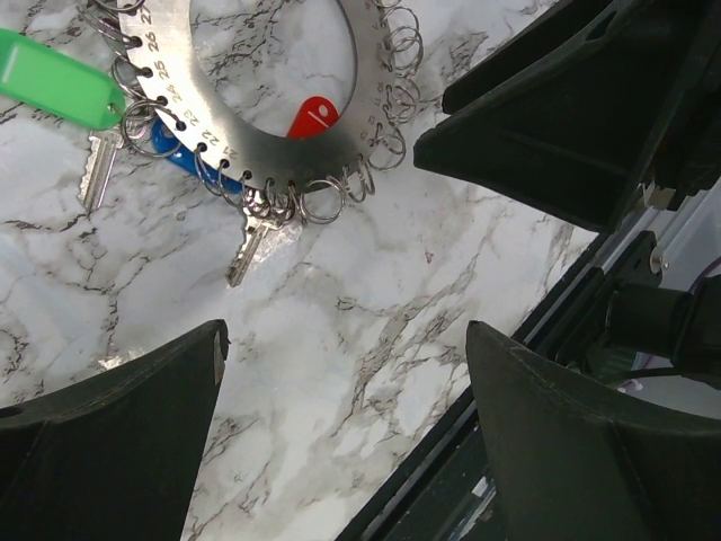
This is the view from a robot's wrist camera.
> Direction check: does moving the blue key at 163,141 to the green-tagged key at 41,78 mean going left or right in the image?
left
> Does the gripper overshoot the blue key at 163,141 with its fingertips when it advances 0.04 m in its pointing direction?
no
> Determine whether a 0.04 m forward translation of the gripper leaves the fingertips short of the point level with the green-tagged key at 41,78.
yes
